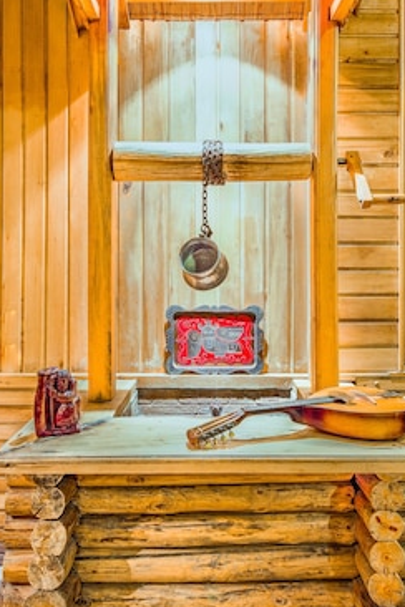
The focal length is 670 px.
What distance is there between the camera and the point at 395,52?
448 centimetres

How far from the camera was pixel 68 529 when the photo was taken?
2.96 m

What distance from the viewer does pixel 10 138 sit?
4.64 m

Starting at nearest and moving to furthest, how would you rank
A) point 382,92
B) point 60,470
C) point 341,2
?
point 60,470 → point 341,2 → point 382,92

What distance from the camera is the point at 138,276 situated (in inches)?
187

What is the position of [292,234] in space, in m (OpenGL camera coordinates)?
(0.64, 0.49, -4.72)

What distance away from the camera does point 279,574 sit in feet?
9.99

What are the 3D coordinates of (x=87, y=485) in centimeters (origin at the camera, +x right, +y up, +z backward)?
(-53, -84, -311)

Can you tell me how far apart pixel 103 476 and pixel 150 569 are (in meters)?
0.47

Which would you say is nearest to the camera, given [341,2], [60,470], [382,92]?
[60,470]

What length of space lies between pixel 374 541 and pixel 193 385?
1.82 m

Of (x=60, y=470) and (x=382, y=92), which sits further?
(x=382, y=92)

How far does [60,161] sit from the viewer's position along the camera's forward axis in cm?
465

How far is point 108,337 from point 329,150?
5.33ft

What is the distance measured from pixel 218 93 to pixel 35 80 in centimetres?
126

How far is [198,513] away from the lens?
310cm

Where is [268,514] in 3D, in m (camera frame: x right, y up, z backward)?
(0.30, -0.98, -3.09)

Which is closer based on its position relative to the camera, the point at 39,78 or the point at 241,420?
the point at 241,420

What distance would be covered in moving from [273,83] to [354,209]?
106 cm

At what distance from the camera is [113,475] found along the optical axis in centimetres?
294

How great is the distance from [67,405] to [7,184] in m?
2.13

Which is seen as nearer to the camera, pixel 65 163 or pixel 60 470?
pixel 60 470

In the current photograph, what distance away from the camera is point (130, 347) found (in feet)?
15.6
